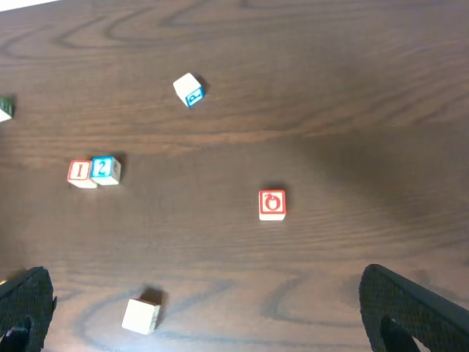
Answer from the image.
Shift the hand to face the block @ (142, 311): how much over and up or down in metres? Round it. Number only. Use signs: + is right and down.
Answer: [-0.07, +0.22]
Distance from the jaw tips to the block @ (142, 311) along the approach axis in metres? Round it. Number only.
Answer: 0.19
